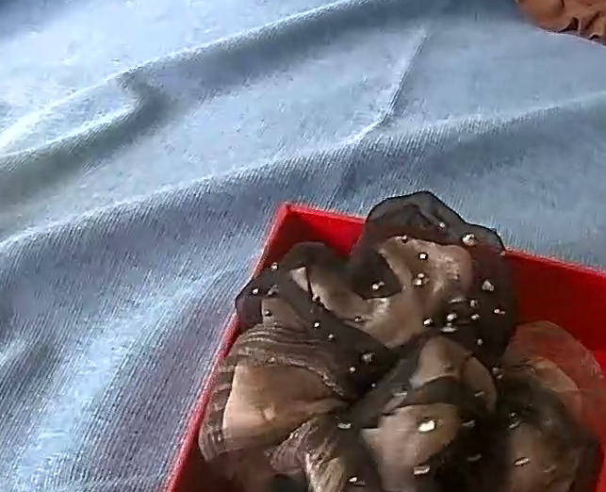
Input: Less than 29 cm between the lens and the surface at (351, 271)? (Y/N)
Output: Y.
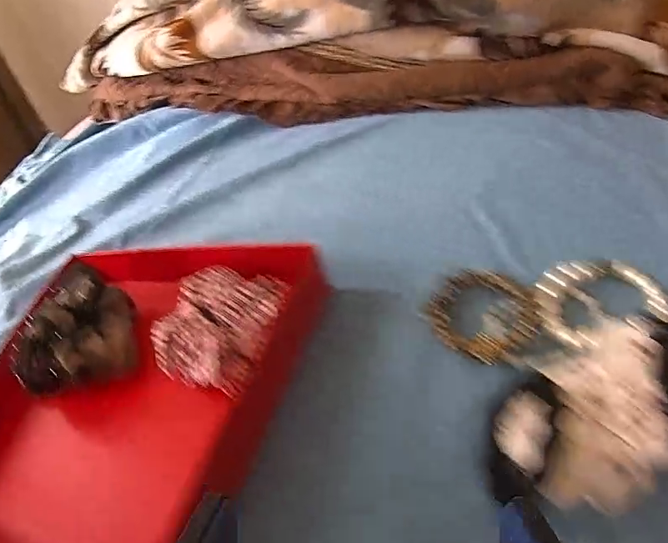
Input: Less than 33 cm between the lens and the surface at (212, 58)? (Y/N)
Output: N.
